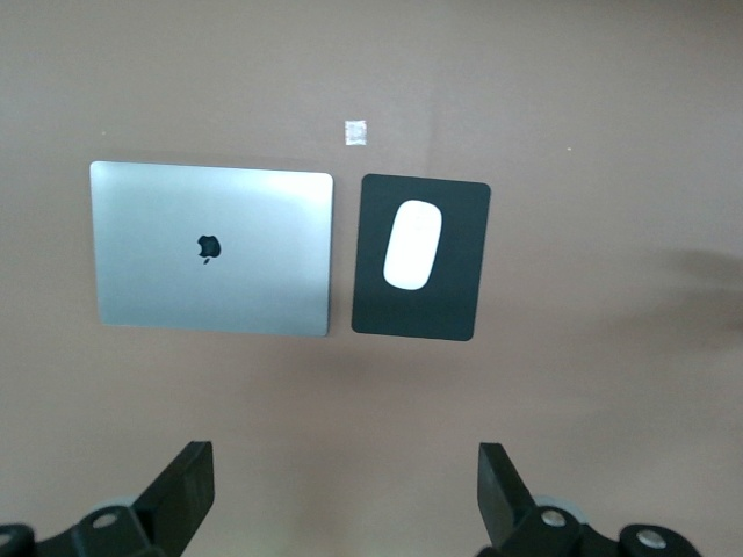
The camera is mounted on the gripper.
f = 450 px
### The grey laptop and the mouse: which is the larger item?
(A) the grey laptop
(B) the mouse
(A)

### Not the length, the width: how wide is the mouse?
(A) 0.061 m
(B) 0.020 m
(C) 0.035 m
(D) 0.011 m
(A)

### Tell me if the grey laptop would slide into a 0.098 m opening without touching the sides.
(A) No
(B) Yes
(A)

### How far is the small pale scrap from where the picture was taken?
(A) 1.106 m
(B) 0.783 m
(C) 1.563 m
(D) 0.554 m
(D)

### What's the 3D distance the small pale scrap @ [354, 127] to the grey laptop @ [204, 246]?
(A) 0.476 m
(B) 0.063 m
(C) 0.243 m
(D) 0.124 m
(C)

